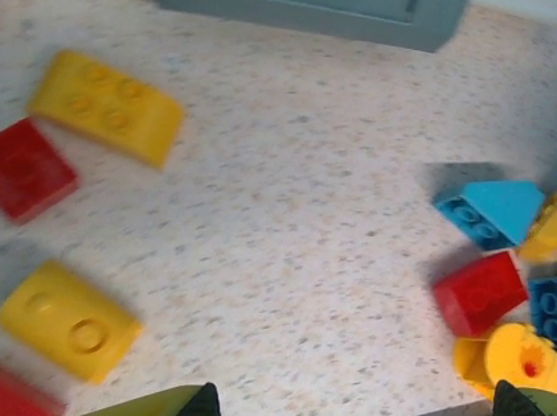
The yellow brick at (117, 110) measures 3.3 centimeters across.
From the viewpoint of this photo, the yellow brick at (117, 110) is 22.7 centimeters away.
